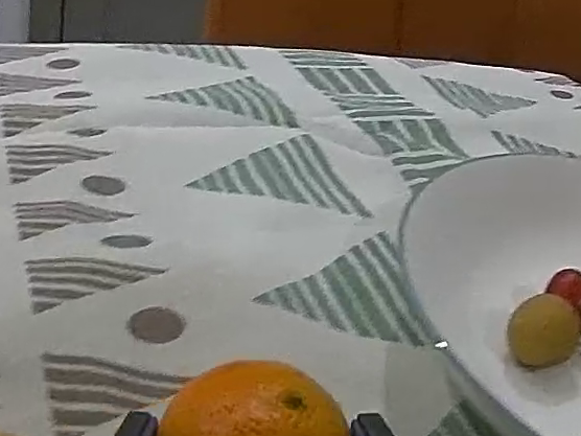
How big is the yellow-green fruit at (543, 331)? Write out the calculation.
Actual span ~ 2.4 cm
Edge pixels: (539, 295), (548, 366)
Span in the image = sqrt((548 - 539)**2 + (366 - 295)**2) = 72 px
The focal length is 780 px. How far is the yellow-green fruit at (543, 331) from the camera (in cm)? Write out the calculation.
Distance from the camera = focal length * actual span / span in the image = 780 * 2.4 / 72 = 26.0 cm
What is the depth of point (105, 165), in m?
0.333
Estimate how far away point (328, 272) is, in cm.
29.3
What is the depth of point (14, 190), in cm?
31.1
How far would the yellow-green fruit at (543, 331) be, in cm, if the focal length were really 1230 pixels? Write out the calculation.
Distance from the camera = focal length * actual span / span in the image = 1230 * 2.4 / 72 = 41.0 cm
